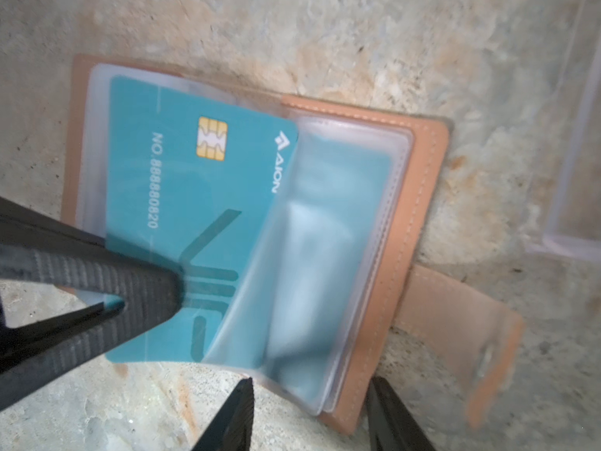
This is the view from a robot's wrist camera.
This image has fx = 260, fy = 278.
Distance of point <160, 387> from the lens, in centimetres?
12.9
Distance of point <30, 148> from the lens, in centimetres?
15.3
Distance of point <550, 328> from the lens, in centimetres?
7.7
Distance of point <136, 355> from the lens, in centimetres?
9.9
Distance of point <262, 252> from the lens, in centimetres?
9.9
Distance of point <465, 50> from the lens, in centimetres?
8.3
